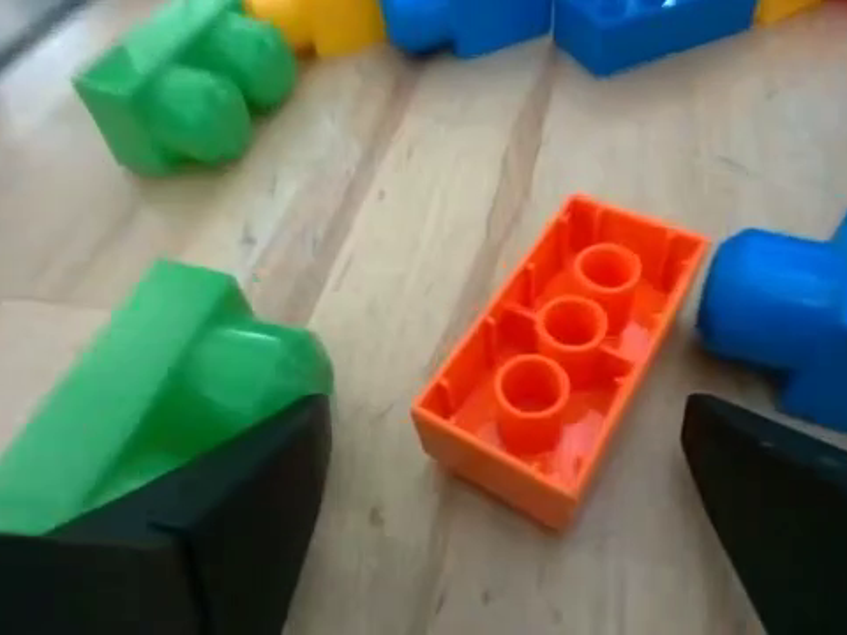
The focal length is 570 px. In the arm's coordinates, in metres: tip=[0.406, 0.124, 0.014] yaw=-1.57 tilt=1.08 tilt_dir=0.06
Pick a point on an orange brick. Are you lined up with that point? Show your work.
Orange brick: pixel (565, 353)
Where the gripper would land if lowered vertically: (509, 418)
Offset right in the picture ≈ 0.011 m
Offset up in the picture ≈ 0.005 m
Picture right, in the arm's axes = (cos(yaw), sin(yaw)) = (cos(-1.57), sin(-1.57)) = (0.001, -1.000)
Picture up, in the arm's axes = (-sin(yaw), cos(yaw)) = (1.000, 0.001)
Move = offset right · picture right + offset up · picture up = 0.011 · (0.001, -1.000) + 0.005 · (1.000, 0.001) = (0.005, -0.011) m
Target = tip + move = (0.406, 0.124) + (0.005, -0.011) = (0.411, 0.113) m
Length of the move = √(0.005² + (-0.011)²) = 0.012 m
Lined up (within 0.02 m)? 0.012 < 0.02, so yes
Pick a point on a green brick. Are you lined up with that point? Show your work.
Green brick: pixel (133, 406)
Where the gripper would land if lowered vertically: (509, 418)
Offset right in the picture ≈ -0.063 m
Offset up in the picture ≈ -0.006 m, after correcting for the viewing angle (in raw pixels, the point is above the landing spot)
Picture right, in the arm's axes = (cos(yaw), sin(yaw)) = (cos(-1.57), sin(-1.57)) = (0.001, -1.000)
Picture up, in the arm's axes = (-sin(yaw), cos(yaw)) = (1.000, 0.001)
Move = offset right · picture right + offset up · picture up = -0.063 · (0.001, -1.000) + (-0.006) · (1.000, 0.001) = (-0.006, 0.063) m
Target = tip + move = (0.406, 0.124) + (-0.006, 0.063) = (0.400, 0.187) m
Length of the move = √((-0.006)² + 0.063²) = 0.063 m
Lined up (within 0.02 m)? 0.063 ≥ 0.02, so no
